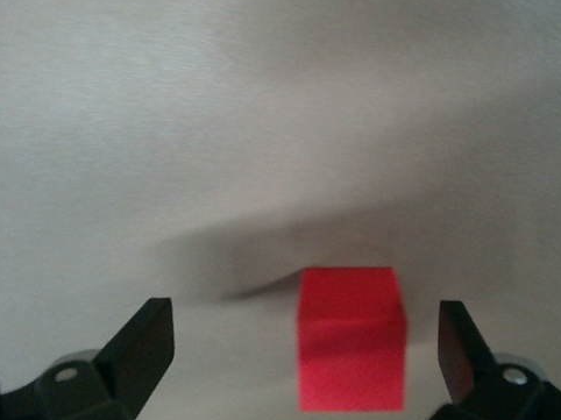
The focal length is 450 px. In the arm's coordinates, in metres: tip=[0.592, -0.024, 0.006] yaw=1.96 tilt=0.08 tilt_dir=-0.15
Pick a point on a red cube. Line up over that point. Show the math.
Red cube: at (352, 351)
Spot straight below the gripper: (306, 328)
Offset right in the picture ≈ 0.016 m
Offset up in the picture ≈ 0.005 m (measured parallel to the ground, though from here the point appears below the landing spot)
Picture right, in the arm's axes = (cos(yaw), sin(yaw)) = (cos(1.96), sin(1.96)) = (-0.379, 0.925)
Picture up, in the arm's axes = (-sin(yaw), cos(yaw)) = (-0.925, -0.379)
Move = offset right × picture right + offset up × picture up = 0.016 × (-0.379, 0.925) + 0.005 × (-0.925, -0.379) = (-0.011, 0.013) m
Goal = tip + move = (0.592, -0.024) + (-0.011, 0.013) = (0.581, -0.011) m
Length of the move = √((-0.011)² + 0.013²) = 0.017 m
Lined up before moving (within 0.02 m)? 0.017 < 0.02, so yes
